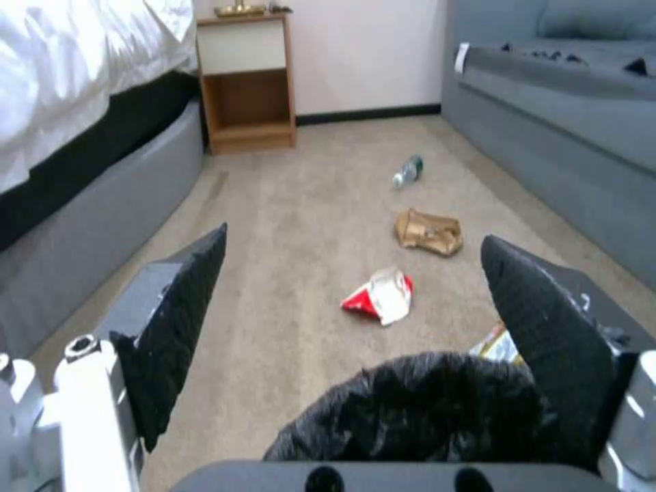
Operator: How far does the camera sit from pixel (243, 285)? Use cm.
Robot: Pixel (243, 285) sits about 80.8 cm away.
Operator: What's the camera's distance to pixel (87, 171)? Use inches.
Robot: Estimated at 31.1 in.
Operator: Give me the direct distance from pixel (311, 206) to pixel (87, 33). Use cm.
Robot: My estimate is 65.8 cm.
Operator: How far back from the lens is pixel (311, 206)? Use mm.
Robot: About 1109 mm from the camera.
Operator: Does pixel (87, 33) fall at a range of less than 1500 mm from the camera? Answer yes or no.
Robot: Yes
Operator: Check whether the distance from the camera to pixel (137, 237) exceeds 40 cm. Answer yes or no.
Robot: Yes
